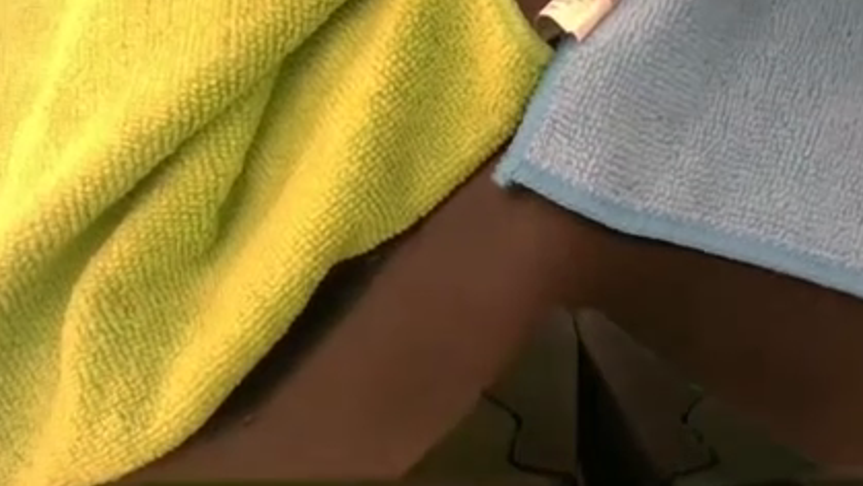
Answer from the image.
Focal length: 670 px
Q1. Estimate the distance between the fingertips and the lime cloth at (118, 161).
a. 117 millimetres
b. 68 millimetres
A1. a

